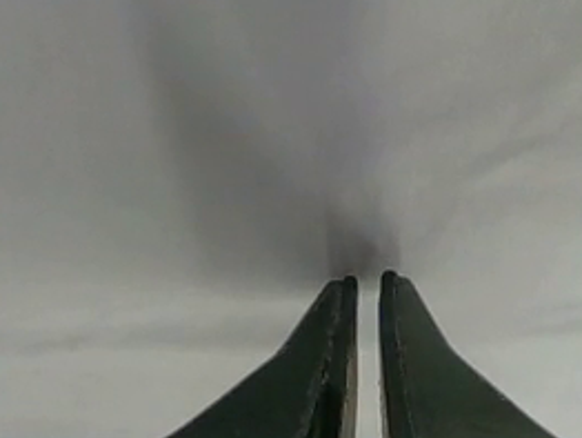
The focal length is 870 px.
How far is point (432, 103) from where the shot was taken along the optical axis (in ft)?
0.390

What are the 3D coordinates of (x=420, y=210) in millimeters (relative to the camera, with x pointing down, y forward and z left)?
(-1, 137, -21)

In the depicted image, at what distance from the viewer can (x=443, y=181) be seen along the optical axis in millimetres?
132

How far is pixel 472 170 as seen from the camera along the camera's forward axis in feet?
0.428

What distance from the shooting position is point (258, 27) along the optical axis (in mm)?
107

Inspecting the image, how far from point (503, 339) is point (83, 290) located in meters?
0.080

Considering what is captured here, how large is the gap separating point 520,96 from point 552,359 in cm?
7.9

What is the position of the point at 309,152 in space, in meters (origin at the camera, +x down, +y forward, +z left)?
(-0.010, 0.126, -0.003)

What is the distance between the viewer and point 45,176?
0.416 feet

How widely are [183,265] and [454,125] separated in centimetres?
5.1

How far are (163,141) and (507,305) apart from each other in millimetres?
75

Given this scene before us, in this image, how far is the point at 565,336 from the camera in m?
0.173

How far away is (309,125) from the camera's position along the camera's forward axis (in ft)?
0.399

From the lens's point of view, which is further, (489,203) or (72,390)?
(72,390)

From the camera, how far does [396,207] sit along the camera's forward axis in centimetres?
13.7

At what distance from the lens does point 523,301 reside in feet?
0.527

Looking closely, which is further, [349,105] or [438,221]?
[438,221]

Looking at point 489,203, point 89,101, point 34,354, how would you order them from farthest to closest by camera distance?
1. point 34,354
2. point 489,203
3. point 89,101

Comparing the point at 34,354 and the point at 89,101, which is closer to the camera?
the point at 89,101

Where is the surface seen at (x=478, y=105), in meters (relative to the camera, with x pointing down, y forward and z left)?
(-0.016, 0.120, -0.026)

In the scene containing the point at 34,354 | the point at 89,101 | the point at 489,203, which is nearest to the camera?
the point at 89,101

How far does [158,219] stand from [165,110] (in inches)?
0.91
